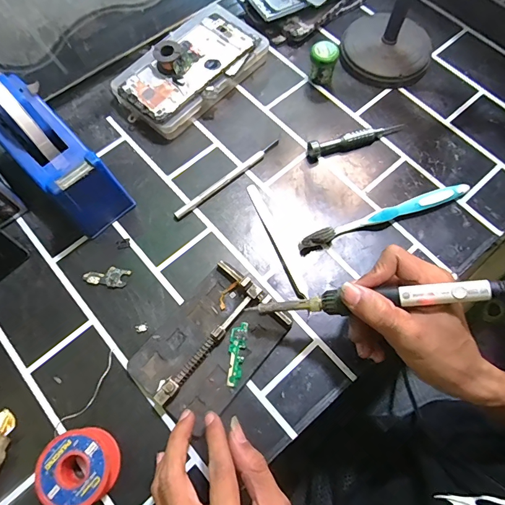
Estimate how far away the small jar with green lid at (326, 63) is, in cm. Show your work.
Opposite edges: (326, 40), (321, 86)
Physical size parallel to the image plane ≈ 5.3 cm
Size in the image = sqrt((326 - 321)^2 + (86 - 40)^2) = 46 px
Focal length ≈ 380 px
Depth = focal length * physical size / size in the image = 380 * 5.3 / 46 = 43.8 cm
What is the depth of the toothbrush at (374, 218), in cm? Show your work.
Opposite edges: (298, 248), (468, 185)
Physical size parallel to the image plane ≈ 18.1 cm
Size in the image = sqrt((468 - 298)^2 + (248 - 185)^2) = 181 px
Depth = focal length * physical size / size in the image = 380 * 18.1 / 181 = 38.0 cm
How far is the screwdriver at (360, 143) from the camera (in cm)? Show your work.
Opposite edges: (306, 155), (403, 124)
Physical size parallel to the image plane ≈ 11.1 cm
Size in the image = sqrt((403 - 306)^2 + (155 - 124)^2) = 102 px
Depth = focal length * physical size / size in the image = 380 * 11.1 / 102 = 41.4 cm
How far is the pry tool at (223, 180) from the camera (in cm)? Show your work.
Opposite edges: (174, 218), (278, 142)
Physical size parallel to the image plane ≈ 13.6 cm
Size in the image = sqrt((278 - 174)^2 + (218 - 142)^2) = 129 px
Depth = focal length * physical size / size in the image = 380 * 13.6 / 129 = 40.1 cm
